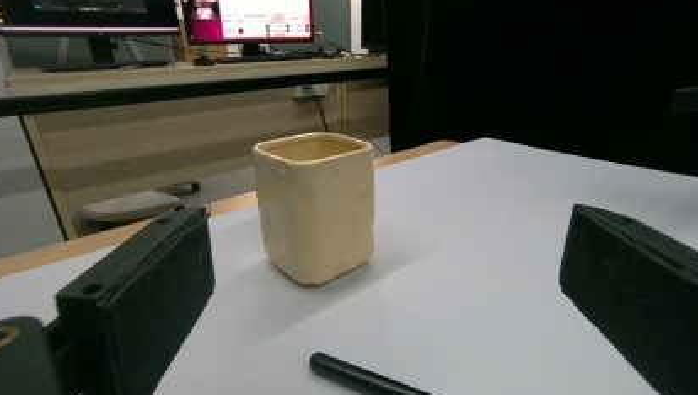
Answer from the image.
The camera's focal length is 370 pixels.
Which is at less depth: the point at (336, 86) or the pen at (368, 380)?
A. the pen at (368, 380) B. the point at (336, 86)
A
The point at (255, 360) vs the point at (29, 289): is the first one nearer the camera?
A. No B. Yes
B
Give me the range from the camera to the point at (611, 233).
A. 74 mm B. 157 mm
A
